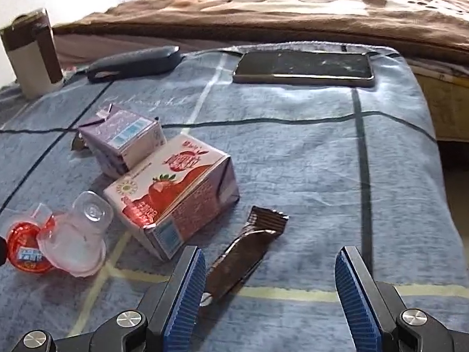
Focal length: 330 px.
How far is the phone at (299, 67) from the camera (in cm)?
37.9
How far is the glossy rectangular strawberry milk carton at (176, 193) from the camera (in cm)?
19.0
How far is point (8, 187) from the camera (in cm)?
25.5
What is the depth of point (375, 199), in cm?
20.2
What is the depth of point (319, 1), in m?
0.91
